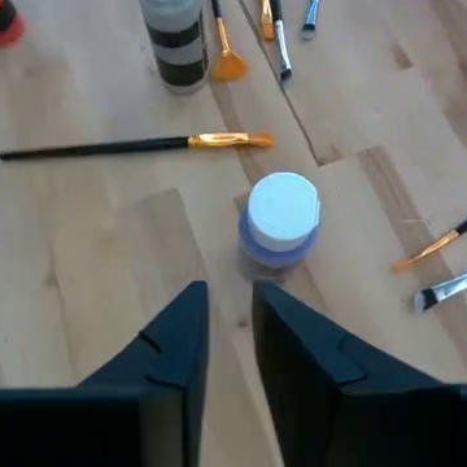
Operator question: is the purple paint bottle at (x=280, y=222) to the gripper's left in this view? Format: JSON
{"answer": false}
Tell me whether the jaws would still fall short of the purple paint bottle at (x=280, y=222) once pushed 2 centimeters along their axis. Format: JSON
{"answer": true}
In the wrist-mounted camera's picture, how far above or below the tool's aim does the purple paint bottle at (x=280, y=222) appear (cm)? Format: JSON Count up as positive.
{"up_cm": 0.4}
